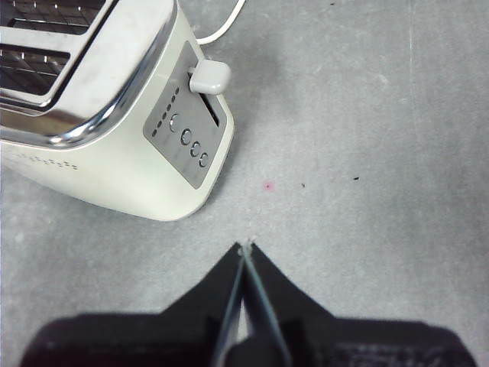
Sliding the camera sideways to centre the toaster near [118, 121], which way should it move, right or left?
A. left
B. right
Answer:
A. left
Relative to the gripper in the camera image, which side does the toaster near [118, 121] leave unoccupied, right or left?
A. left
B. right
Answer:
B. right
